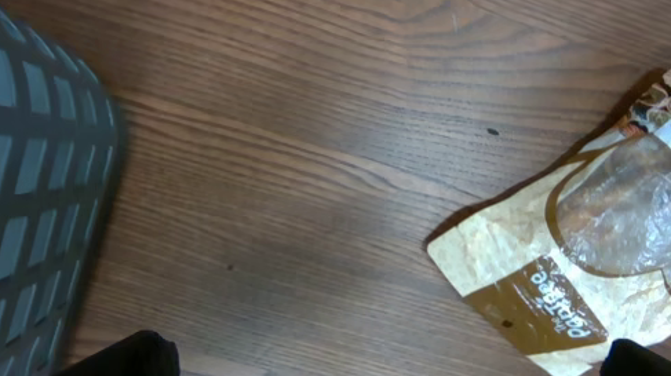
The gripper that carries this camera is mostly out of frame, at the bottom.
The packet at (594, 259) — depth? Tell me briefly. Answer: 279 millimetres.
What left-right shift would put the TCP in line with the packet? Answer in a sentence. Answer: My estimate is 131 millimetres right.
